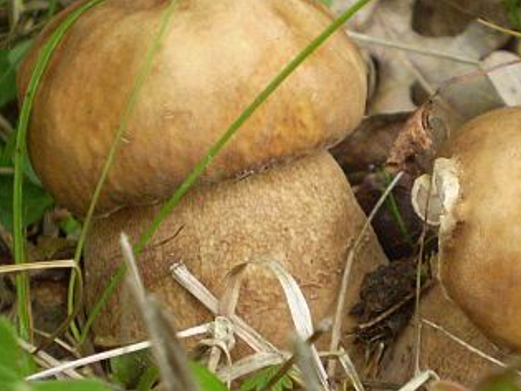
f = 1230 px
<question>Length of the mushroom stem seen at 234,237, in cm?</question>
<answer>7.5cm</answer>
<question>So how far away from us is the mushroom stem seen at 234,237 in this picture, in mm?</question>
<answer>328mm</answer>
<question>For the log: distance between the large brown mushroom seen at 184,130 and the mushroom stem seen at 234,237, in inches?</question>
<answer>1.6in</answer>
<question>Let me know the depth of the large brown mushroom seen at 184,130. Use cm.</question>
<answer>29.7cm</answer>
